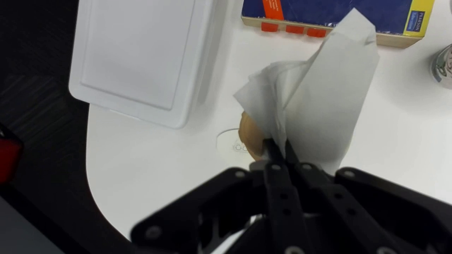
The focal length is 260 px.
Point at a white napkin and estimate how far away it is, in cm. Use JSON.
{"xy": [302, 98], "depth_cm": 16.2}
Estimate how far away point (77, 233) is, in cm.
166.6
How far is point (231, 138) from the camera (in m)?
0.458
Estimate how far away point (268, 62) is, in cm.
42.4
